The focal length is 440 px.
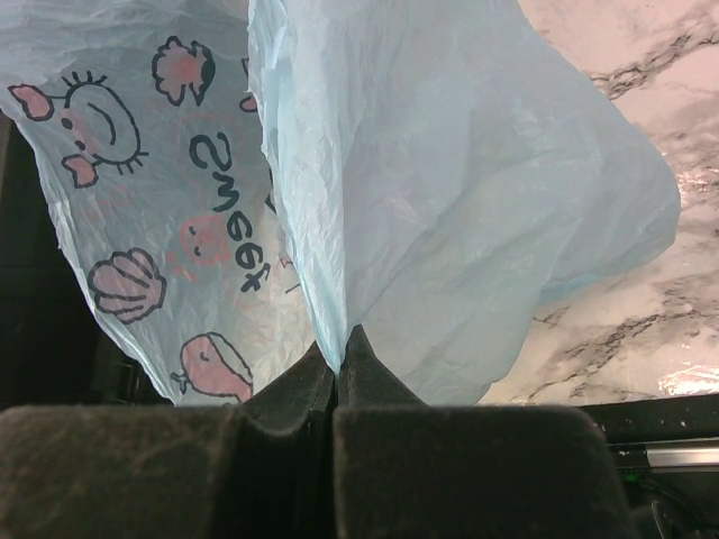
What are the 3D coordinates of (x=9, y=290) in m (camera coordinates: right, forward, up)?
(-0.232, 0.287, -0.012)

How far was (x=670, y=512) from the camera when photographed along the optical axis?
242 millimetres

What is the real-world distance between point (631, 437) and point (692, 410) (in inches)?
1.54

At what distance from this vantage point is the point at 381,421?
0.034m

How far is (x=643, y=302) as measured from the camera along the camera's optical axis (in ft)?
0.902

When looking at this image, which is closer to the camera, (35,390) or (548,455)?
(548,455)

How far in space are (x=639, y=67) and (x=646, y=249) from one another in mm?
118

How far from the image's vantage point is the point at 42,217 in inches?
11.37

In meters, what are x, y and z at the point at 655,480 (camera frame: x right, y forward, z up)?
(0.177, 0.263, -0.126)

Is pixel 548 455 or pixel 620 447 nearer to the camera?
pixel 548 455

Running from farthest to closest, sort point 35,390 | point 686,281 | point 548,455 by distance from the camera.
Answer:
point 35,390, point 686,281, point 548,455

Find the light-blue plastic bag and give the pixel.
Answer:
(449, 202)

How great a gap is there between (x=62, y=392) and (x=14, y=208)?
13.4cm

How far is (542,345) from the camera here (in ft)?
1.000

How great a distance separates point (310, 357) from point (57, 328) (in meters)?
0.282

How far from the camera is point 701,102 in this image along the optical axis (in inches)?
10.29

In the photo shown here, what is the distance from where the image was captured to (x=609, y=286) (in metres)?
0.284

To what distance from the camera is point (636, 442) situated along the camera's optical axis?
0.281 meters
